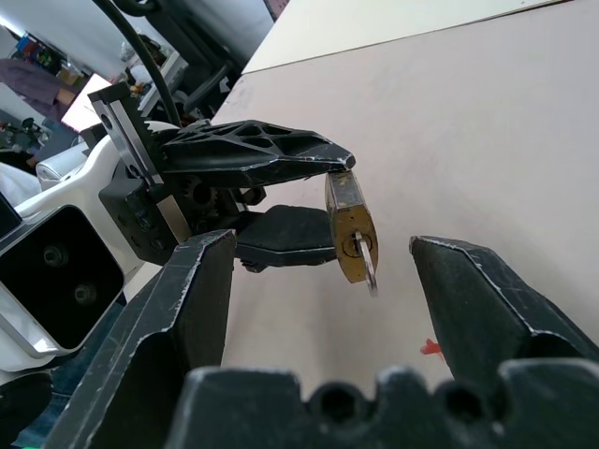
How broad is the brass padlock? Answer in a sentence. -> It measures about 1.1 centimeters.
Which has more distance from the camera: the tan desk or the key? Tell me briefly. -> the tan desk
The brass padlock — how long is it? Answer in a sentence. -> I'd guess 3.1 centimeters.
Depth reading at the brass padlock? Tell me briefly. -> 9.4 centimeters or so.
